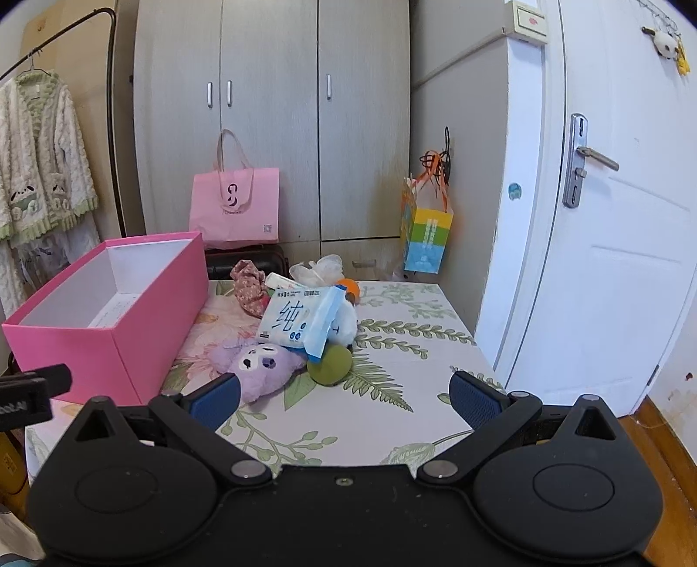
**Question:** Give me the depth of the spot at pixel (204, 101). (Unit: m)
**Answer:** Maybe 0.928 m.

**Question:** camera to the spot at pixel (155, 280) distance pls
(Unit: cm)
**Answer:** It's 33.5 cm away.

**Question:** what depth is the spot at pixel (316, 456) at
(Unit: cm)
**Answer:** 26.7 cm or so.

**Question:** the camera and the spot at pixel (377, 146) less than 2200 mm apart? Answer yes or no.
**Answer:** yes

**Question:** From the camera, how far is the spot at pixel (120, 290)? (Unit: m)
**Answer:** It's about 0.514 m away.

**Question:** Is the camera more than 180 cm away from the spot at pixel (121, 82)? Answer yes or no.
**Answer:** no

